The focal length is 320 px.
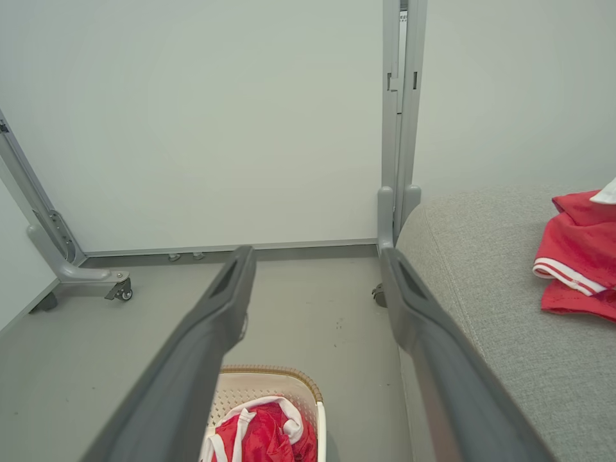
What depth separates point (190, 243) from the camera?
3.119 feet

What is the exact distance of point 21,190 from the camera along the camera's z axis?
0.817 meters

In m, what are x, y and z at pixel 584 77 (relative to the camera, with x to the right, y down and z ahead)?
(0.582, -0.323, 0.640)

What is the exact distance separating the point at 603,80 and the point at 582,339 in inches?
26.90

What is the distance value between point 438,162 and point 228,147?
1.704ft

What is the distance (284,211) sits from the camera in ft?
2.853

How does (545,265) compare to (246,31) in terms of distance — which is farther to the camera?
(246,31)

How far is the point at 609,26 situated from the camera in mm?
589

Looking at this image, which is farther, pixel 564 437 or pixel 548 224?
pixel 548 224

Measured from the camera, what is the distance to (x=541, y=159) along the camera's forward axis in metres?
0.741

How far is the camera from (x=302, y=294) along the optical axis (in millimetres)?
842

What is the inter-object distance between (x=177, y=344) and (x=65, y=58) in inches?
35.96

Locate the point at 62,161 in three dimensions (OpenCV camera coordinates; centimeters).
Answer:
(-66.6, -18.9, 82.8)

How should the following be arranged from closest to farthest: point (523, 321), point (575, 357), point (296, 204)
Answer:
point (575, 357)
point (523, 321)
point (296, 204)

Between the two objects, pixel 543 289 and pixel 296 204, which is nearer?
pixel 543 289

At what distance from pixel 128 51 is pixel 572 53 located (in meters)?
0.941

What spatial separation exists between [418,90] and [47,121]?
908 mm

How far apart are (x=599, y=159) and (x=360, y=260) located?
2.070ft

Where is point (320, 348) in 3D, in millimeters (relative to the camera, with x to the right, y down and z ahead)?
(27, 260, 694)

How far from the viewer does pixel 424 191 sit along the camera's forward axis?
806 millimetres

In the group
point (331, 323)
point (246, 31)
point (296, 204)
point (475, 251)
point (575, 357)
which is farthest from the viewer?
point (296, 204)

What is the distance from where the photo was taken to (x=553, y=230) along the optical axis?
1.082ft

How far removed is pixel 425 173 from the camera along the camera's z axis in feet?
2.565
